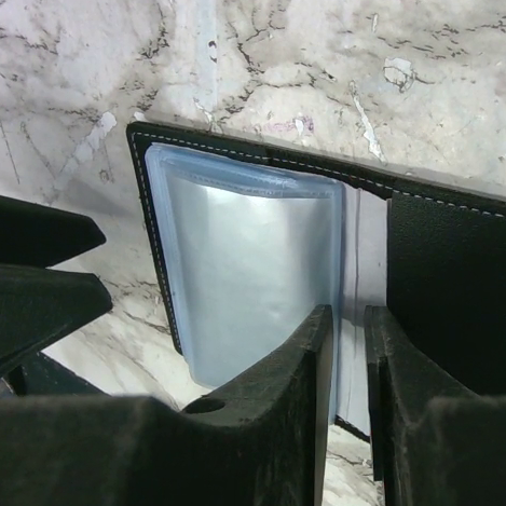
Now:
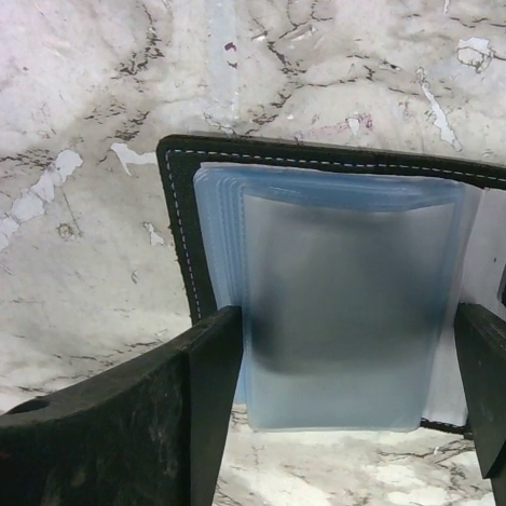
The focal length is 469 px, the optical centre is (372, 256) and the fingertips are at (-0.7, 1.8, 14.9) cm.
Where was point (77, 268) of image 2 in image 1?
[110, 207]
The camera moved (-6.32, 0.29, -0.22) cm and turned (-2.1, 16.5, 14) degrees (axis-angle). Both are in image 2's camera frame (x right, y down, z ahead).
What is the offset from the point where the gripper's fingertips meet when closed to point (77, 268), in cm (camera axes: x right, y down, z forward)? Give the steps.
Match in image 1: (110, 207)
Lens distortion: small
Corrected for the turn = (110, 207) rotated by (2.1, -16.5, -14) degrees = (-116, 276)
Disparity in x = -116 - 77 = -193 px
Pixels from centre = -116 - 372 = -488 px
Depth = (focal length * move right - pixels from centre * move ahead) / disparity = (469 * (-6.32) - (-488) * (-0.22)) / (-193) = (-2964.08 - 107.36) / (-193) = -3071.44 / (-193) = 15.9 cm
Right of the camera = (x - centre x) * depth / focal length = (77 - 372) * 15.9 / 469 = -10.0 cm
Down from the camera = (y - centre y) * depth / focal length = (268 - 256) * 15.9 / 469 = 0.4 cm
Offset = (right, down, depth) - fingertips = (-10.0, 0.4, 15.9) - (-0.7, 1.8, 14.9) = (-9.3, -1.4, 1.0) cm
Between the fingers? no
